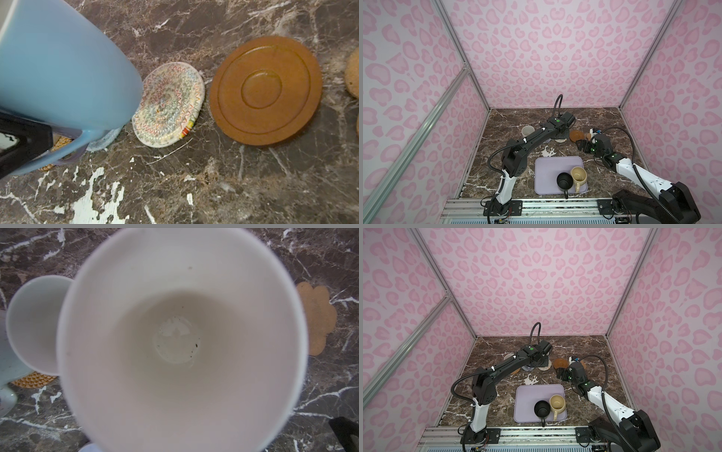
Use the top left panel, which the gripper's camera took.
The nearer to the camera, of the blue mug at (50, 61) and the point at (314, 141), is the blue mug at (50, 61).
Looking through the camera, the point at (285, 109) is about 20.3 centimetres away.
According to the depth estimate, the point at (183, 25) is 32.7 centimetres from the camera.
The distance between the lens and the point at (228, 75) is 24.7 centimetres.
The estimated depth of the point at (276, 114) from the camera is 20.6 centimetres.
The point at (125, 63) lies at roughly 19.0 centimetres from the camera.
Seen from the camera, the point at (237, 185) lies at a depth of 21.3 centimetres.
